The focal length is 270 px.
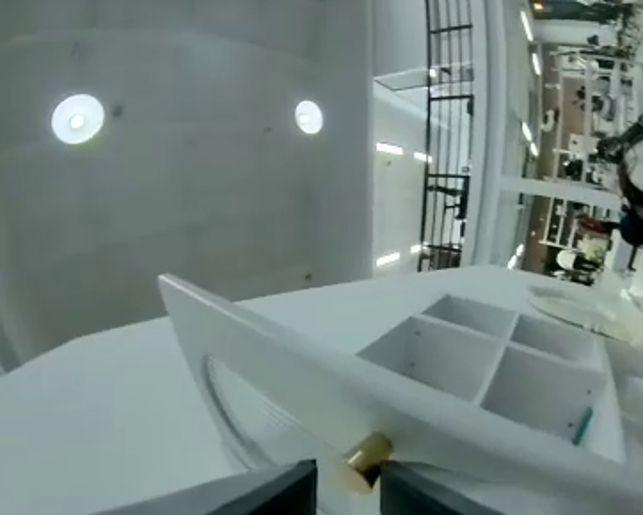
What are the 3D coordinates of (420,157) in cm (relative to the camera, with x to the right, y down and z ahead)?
(217.0, -236.3, 594.7)

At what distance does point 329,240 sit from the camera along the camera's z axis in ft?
20.760

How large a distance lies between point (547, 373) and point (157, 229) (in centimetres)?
474.3

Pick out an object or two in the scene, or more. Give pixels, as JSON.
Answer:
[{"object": "knob", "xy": [365, 460]}]

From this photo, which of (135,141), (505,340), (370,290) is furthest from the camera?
(135,141)

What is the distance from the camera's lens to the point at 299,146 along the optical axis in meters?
5.560

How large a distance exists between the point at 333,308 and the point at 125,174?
3.868m

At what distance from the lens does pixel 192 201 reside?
4.364 m

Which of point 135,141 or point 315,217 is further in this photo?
point 315,217

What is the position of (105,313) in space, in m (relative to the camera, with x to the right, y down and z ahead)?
(-3.263, 0.655, 3.469)

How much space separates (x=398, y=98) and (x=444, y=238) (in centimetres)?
329.8

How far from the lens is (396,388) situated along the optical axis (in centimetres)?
9.9

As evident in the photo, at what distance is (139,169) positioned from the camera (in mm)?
3738

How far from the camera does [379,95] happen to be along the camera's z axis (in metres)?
5.508

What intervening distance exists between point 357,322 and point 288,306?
20.77 inches

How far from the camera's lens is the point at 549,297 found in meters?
1.478

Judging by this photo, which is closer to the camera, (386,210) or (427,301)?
(427,301)

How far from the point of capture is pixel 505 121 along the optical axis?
13.129ft
